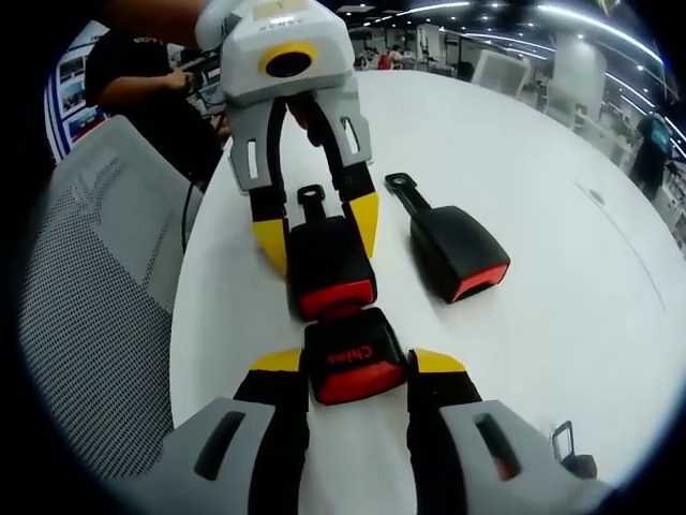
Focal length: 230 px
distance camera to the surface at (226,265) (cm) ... 18.7
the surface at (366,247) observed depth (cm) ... 16.5
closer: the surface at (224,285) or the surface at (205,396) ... surface at (205,396)
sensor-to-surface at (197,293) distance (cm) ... 17.1
